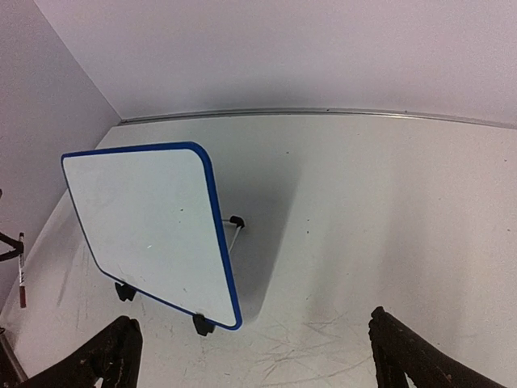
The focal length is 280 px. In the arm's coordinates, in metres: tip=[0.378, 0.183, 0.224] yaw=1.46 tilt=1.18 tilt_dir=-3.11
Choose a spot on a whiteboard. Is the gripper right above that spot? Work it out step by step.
Whiteboard: at (146, 204)
Where the gripper would land: (322, 366)
Offset right in the picture ≈ -0.141 m
Offset up in the picture ≈ 0.146 m
Picture right, in the arm's axes = (cos(yaw), sin(yaw)) = (cos(1.46), sin(1.46)) = (0.111, 0.994)
Picture up, in the arm's axes = (-sin(yaw), cos(yaw)) = (-0.994, 0.111)
Move = offset right × picture right + offset up × picture up = -0.141 × (0.111, 0.994) + 0.146 × (-0.994, 0.111) = (-0.161, -0.124) m
New position = tip + move = (0.378, 0.183) + (-0.161, -0.124) = (0.217, 0.059) m
Distance to move = √((-0.161)² + (-0.124)²) = 0.203 m
Lined up (within 0.02 m)? 0.203 ≥ 0.02, so no
